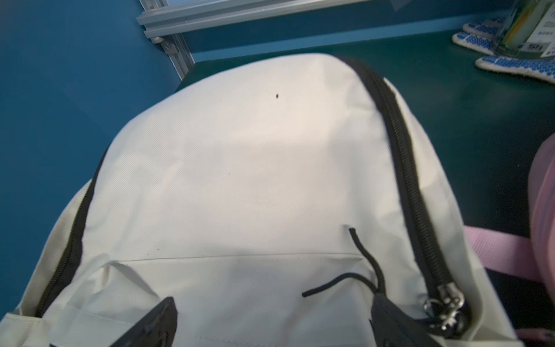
How big is the gap between the gripper tips and the zipper seen at x=70, y=260? Use inches.
Answer: I'd put it at 8.1 in.
How big is the gap between the gripper tips and the blue-dotted glove? Use inches.
Answer: I'd put it at 15.9 in.
